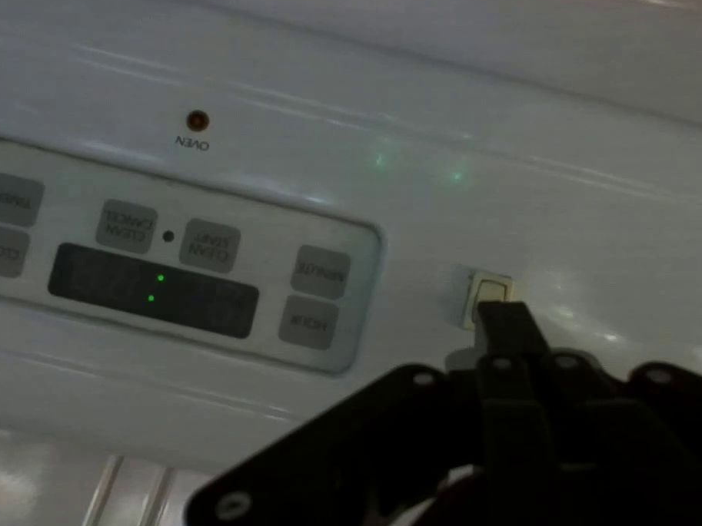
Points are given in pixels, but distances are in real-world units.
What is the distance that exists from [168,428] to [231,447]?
2.2 centimetres

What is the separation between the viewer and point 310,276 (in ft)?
0.656

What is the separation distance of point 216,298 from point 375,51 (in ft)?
0.347

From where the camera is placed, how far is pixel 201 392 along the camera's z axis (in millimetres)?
199

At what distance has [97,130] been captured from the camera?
206 mm

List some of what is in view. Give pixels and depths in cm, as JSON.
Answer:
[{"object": "small cream rocker button", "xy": [490, 288], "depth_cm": 19.4}, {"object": "display", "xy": [153, 289], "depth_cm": 20.3}]

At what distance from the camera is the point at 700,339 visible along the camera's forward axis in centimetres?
18.7

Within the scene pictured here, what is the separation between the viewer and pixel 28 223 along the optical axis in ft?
0.680

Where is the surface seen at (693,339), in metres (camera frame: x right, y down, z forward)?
(0.120, 0.027, 0.187)

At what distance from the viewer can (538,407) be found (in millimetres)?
100

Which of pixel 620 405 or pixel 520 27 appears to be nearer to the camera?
pixel 620 405

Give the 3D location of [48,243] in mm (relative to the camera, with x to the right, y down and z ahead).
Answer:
(-104, -7, 207)

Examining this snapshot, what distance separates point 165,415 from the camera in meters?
0.199

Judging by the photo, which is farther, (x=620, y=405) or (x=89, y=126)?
(x=89, y=126)

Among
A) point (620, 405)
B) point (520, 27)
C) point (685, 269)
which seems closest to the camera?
point (620, 405)

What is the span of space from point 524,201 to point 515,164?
0.045 ft

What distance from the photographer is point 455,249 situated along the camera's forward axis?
19.6 cm

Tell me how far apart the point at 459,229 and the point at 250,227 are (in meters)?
0.074
